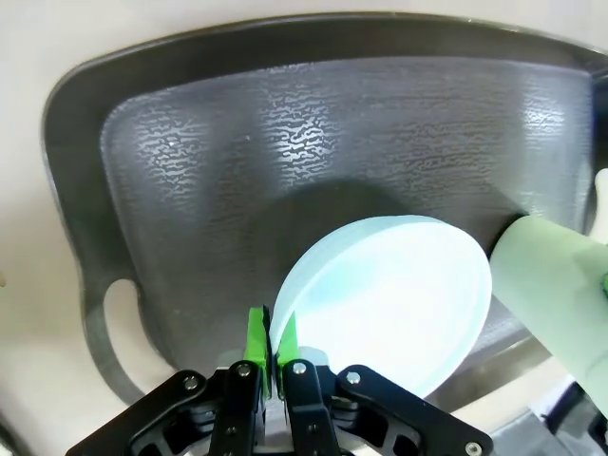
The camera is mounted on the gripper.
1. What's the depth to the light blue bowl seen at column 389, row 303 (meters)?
0.175 m
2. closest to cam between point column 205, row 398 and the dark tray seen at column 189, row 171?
Point column 205, row 398
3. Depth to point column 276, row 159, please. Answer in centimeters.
16.3 cm
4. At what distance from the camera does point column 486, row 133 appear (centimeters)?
18.3 cm
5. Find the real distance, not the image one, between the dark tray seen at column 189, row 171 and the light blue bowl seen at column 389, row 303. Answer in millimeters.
122 mm
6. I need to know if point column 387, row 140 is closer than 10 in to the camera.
Yes
